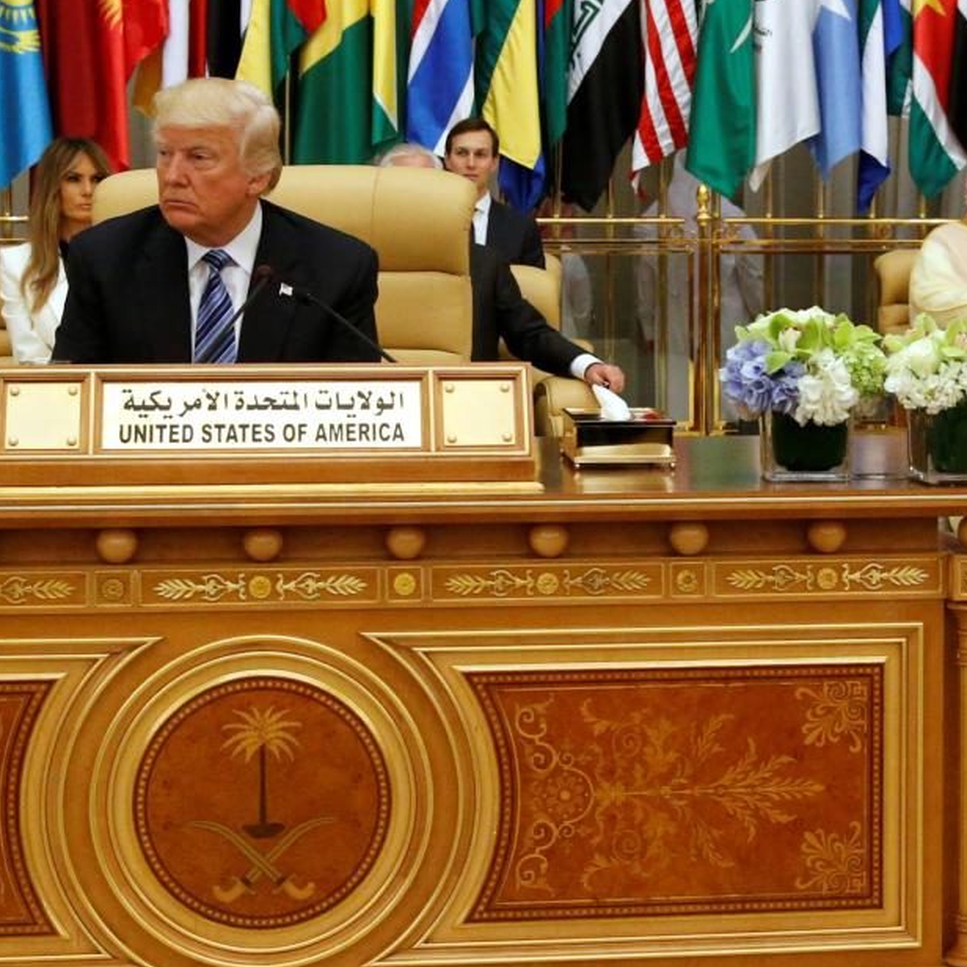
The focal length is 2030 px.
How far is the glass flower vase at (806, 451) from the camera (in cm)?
266.4
